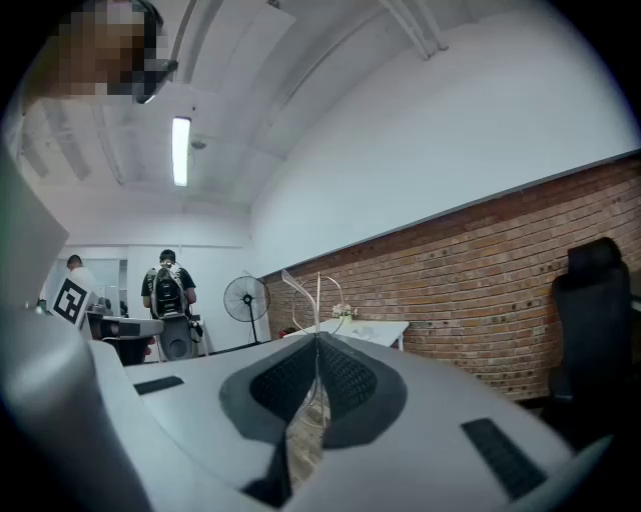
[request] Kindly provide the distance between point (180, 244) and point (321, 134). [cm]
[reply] 288cm
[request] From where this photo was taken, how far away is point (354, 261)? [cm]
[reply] 135cm
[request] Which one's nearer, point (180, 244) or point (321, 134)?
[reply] point (321, 134)
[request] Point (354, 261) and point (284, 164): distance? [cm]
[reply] 183cm
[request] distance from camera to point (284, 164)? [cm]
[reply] 206cm
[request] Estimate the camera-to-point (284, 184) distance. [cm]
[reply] 204cm
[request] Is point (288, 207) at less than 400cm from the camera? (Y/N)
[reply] Y
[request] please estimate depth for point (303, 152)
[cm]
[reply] 170cm
